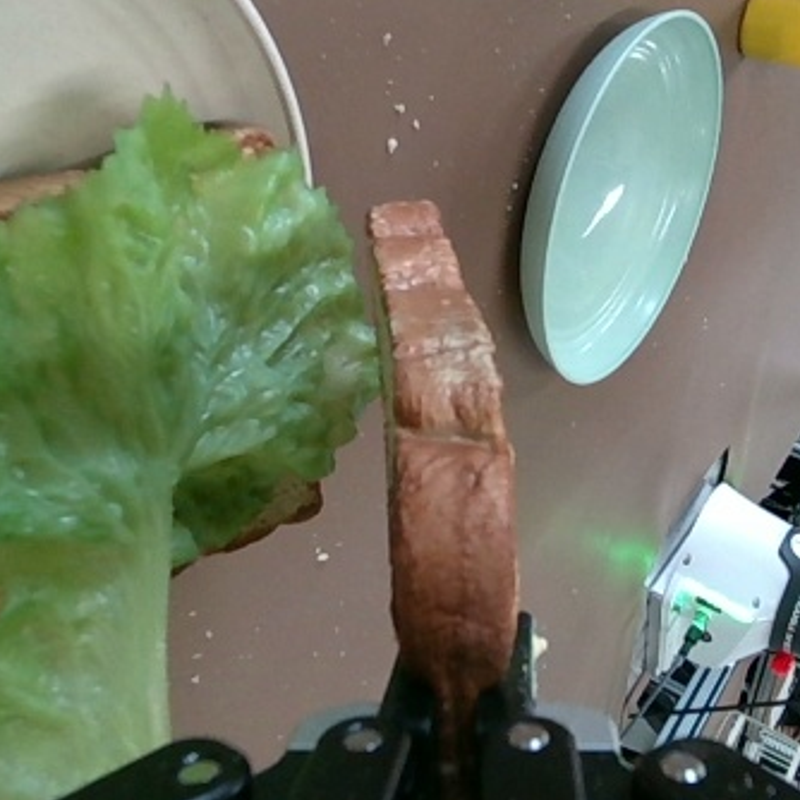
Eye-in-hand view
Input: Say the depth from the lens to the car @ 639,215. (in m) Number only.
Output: not in this picture
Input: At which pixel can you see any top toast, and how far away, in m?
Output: 449,475, 0.128m
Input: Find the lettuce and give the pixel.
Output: 113,425
